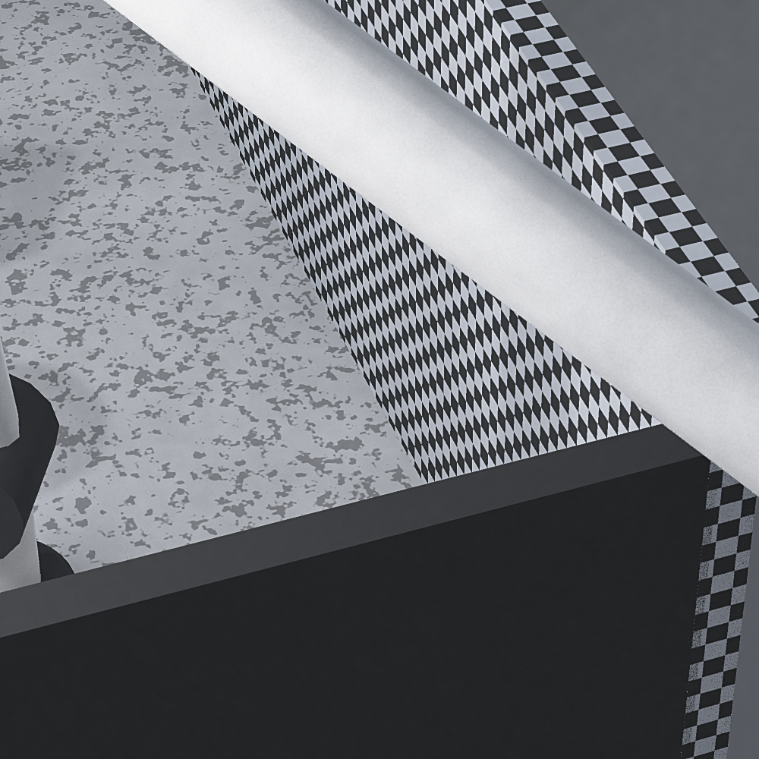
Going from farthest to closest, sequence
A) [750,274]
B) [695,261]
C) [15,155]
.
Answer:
[750,274], [15,155], [695,261]

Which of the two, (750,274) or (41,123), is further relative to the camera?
(750,274)

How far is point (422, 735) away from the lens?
3.412 ft

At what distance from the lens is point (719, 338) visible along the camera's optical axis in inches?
34.93

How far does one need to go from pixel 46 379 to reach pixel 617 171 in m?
0.47

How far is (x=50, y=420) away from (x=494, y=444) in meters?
0.19

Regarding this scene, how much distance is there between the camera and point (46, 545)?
1.28 meters

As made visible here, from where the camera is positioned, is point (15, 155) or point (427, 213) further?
point (15, 155)

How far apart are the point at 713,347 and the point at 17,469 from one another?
39.5cm

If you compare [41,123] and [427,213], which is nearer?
[427,213]

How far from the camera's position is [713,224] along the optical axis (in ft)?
8.59

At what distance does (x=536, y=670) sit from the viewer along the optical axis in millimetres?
1040

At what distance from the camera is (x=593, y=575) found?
40.08 inches

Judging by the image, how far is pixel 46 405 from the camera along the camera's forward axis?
121.9 centimetres

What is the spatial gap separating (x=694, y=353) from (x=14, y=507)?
0.39m

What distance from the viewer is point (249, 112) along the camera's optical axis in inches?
59.59

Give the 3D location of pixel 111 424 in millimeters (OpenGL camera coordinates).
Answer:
(-130, -22, -1391)

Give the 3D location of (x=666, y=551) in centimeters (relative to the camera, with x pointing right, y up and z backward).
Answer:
(10.2, -6.1, -102.4)

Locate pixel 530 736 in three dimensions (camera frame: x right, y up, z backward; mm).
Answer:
(56, -132, -1062)

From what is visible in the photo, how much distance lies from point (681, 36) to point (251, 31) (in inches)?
77.64

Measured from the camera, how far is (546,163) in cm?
109.1

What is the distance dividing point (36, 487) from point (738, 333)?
0.41m

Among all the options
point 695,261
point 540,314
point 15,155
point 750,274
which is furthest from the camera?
point 750,274
